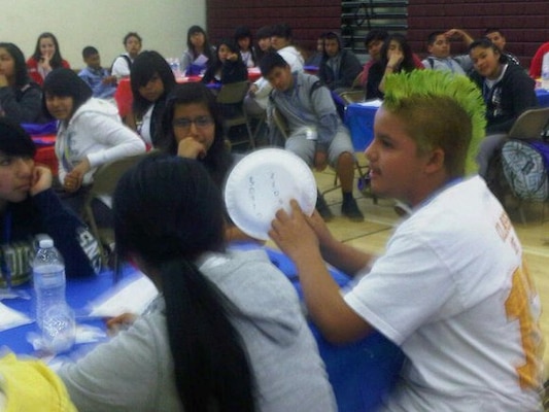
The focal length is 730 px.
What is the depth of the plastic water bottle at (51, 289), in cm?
163.7
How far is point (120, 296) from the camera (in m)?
1.686
